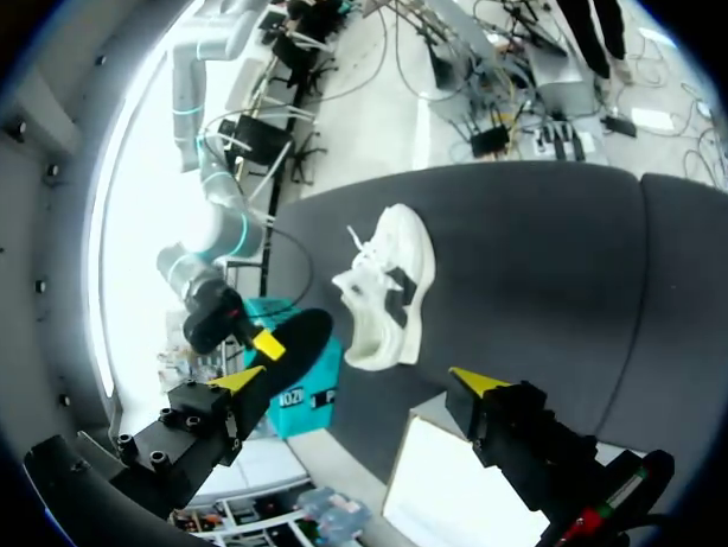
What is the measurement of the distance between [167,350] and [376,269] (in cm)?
346.7

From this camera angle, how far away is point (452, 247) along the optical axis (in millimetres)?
387

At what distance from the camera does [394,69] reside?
1.629 metres

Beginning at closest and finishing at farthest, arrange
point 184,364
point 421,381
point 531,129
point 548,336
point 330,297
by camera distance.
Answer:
point 548,336 → point 421,381 → point 330,297 → point 531,129 → point 184,364

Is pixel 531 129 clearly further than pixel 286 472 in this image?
No

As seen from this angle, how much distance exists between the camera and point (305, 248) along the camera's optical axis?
31.37 inches

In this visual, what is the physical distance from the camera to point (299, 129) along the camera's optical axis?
296.2 cm

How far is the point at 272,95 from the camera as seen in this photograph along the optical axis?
9.370 ft

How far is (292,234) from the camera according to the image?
891 millimetres

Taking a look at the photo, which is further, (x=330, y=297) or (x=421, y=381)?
(x=330, y=297)

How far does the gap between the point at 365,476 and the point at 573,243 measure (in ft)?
7.241

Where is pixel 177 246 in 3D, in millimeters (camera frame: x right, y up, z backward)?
(-378, 57, -404)

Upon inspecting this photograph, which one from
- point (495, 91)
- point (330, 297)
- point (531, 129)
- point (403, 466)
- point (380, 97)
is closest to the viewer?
point (403, 466)

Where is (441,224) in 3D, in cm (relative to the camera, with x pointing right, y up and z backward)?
(13.2, 8.3, -40.6)

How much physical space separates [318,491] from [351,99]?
4.034 m

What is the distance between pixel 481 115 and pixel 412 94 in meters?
0.835

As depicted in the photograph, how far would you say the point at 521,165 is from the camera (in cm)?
29.2

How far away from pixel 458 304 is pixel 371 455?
0.429 metres

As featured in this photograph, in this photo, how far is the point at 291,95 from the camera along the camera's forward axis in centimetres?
302.9

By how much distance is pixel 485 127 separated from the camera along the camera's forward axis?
93.1cm

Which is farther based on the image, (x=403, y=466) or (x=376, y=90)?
(x=376, y=90)

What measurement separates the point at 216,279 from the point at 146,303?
309.9cm

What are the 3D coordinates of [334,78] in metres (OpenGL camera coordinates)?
(-0.344, 2.395, -2.385)
